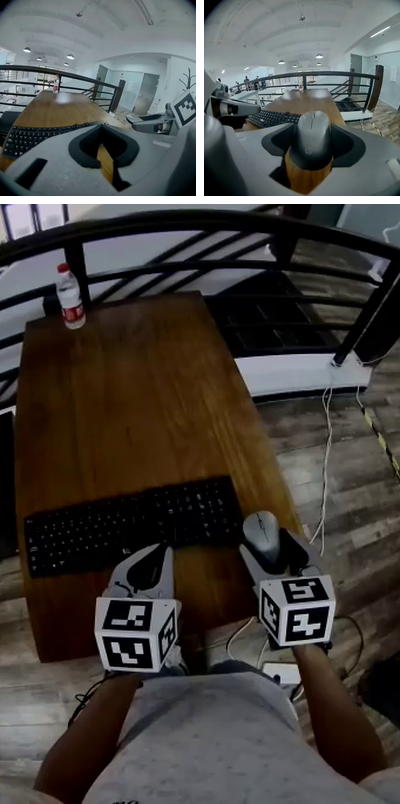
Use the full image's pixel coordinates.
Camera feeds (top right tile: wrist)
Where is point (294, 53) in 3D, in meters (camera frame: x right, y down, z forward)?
(-0.884, -4.224, 4.735)

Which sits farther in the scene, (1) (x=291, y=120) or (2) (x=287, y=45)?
(2) (x=287, y=45)

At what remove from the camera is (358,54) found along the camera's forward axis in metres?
1.969

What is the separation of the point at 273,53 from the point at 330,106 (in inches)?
252.56

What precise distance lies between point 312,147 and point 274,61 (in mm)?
7048

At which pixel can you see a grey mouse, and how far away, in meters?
(312, 134), 0.074 meters

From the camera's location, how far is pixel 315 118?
0.096 metres

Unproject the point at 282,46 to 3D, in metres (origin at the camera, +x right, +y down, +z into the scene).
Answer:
(-1.650, -3.978, 3.640)

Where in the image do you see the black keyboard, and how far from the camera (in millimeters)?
(271,118), 298 millimeters

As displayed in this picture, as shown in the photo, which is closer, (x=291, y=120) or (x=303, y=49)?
(x=291, y=120)

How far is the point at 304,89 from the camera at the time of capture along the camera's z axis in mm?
942

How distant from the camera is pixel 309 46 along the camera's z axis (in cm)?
375.7

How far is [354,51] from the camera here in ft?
6.560

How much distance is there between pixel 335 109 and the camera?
0.335m

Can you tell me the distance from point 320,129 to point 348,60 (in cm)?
408.1

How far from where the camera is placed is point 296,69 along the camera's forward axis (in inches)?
266.67

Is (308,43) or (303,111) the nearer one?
(303,111)

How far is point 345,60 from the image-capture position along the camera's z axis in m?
2.391

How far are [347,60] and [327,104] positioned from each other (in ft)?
12.255
